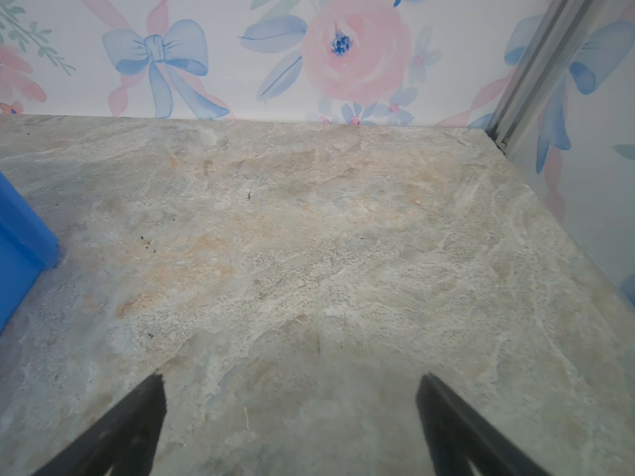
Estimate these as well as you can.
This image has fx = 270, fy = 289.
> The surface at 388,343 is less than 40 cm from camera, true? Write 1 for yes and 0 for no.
1
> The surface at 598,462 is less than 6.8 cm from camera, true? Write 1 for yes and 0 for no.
0
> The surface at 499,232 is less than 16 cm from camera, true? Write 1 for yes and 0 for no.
0
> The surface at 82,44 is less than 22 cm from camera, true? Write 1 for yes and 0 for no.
0
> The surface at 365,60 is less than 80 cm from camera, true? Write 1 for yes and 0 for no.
1
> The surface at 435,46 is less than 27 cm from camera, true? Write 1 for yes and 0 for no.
0
